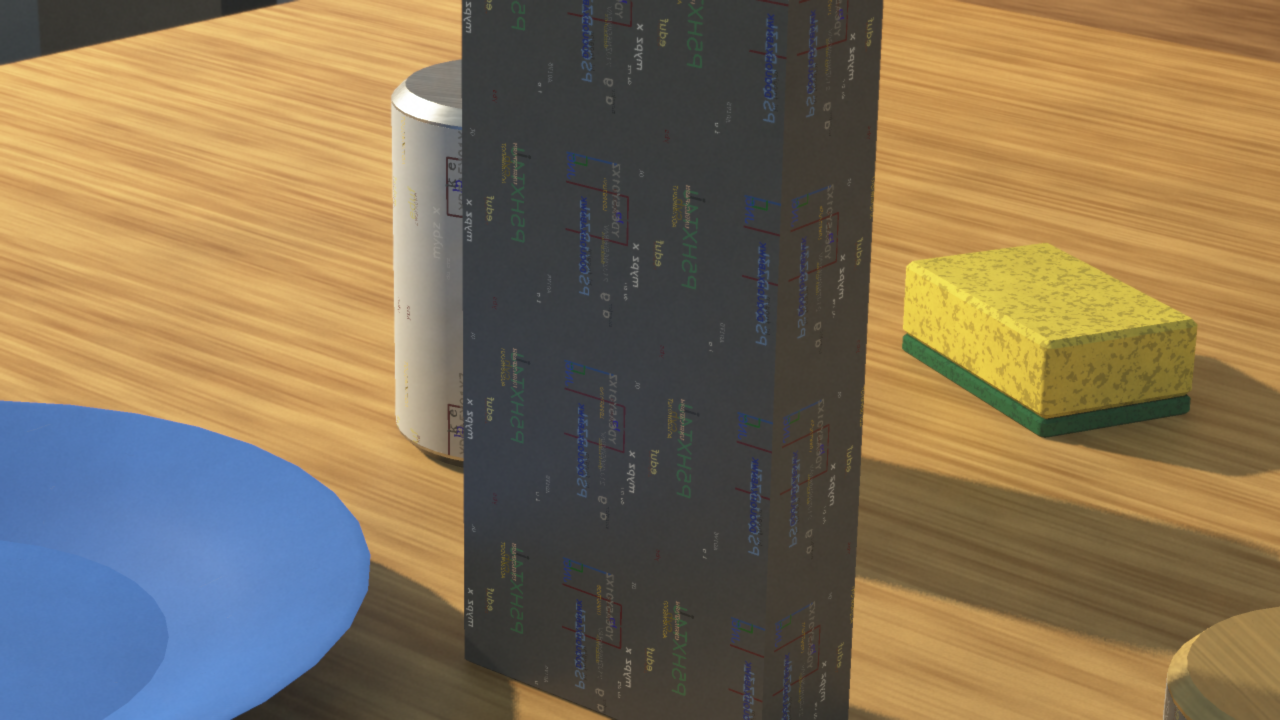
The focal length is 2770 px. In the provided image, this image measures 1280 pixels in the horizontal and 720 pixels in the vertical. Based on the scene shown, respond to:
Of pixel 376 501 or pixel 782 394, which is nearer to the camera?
pixel 782 394

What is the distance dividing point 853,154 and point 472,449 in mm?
128

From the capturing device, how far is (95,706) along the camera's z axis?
668 mm

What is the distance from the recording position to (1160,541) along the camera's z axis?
781mm

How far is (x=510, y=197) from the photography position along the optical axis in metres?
0.65

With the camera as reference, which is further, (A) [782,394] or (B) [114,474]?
(B) [114,474]

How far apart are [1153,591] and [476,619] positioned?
188mm

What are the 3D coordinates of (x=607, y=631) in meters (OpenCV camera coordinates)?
(-0.008, 0.065, 0.668)

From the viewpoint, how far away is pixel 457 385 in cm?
81.0

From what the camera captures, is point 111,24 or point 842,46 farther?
point 111,24

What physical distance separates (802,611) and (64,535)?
0.23 meters

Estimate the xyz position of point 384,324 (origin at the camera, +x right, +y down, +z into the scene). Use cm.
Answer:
(-8.7, -1.2, 94.0)

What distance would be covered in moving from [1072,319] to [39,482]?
1.044 ft

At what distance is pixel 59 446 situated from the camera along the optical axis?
785 mm

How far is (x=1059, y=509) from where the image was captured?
2.630 feet

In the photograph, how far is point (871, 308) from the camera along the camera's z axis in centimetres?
96.4

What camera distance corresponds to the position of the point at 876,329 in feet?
3.10
